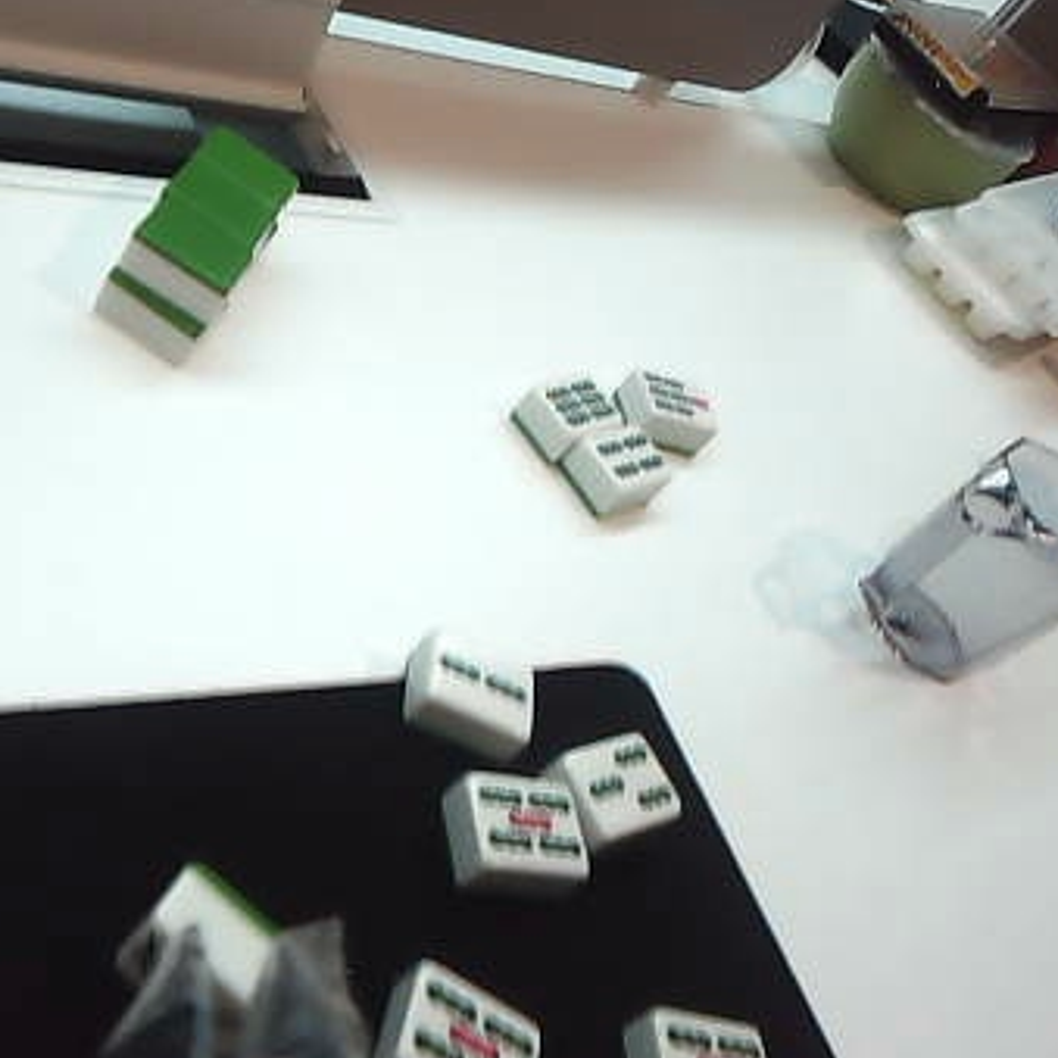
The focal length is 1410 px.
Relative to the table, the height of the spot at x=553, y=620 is 0 cm.
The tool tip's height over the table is 29 cm.
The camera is 38 cm above the table.
